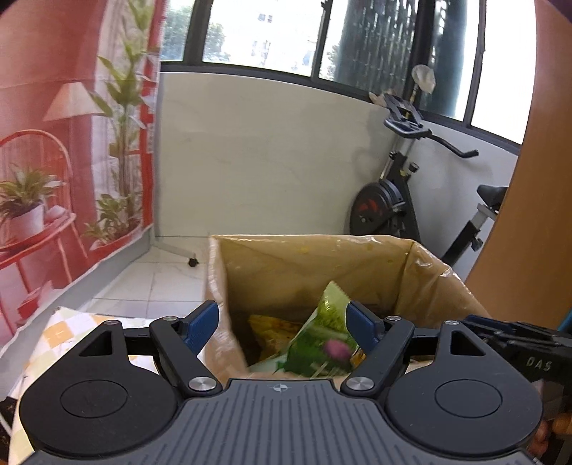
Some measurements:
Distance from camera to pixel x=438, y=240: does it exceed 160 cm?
No.
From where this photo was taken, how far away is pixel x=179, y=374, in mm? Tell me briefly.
The z-distance from the camera to pixel x=179, y=374 is 63 mm.
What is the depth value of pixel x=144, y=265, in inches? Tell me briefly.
The camera is separated from pixel x=144, y=265 by 50.6 in.
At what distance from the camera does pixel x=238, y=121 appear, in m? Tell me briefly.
The depth of pixel x=238, y=121 is 1.341 m.
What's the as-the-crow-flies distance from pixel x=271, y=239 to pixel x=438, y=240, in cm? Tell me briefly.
Going straight from pixel x=271, y=239 to pixel x=438, y=240 covers 128.2 cm.
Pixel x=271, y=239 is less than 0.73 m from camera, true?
Yes.
